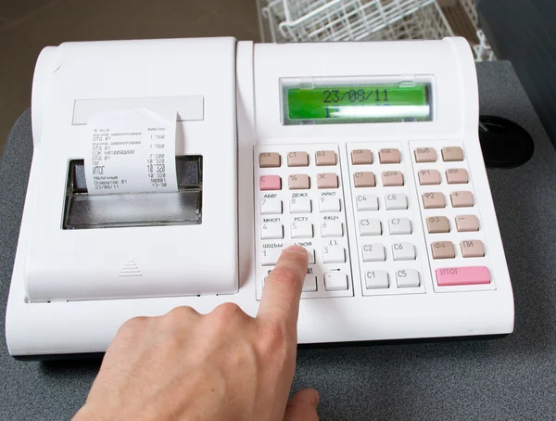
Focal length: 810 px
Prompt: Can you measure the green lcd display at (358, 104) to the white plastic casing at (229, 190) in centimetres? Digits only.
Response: 11.5

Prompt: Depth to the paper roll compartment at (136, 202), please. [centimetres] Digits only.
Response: 52.0

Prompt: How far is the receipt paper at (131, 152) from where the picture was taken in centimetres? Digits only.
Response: 51.4

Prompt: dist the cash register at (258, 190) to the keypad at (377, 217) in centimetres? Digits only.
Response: 7.9

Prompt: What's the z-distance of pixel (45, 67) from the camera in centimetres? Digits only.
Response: 55.4

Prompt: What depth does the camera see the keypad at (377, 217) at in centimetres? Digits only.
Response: 52.4

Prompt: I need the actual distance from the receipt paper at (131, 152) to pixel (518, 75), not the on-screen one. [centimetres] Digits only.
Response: 34.3

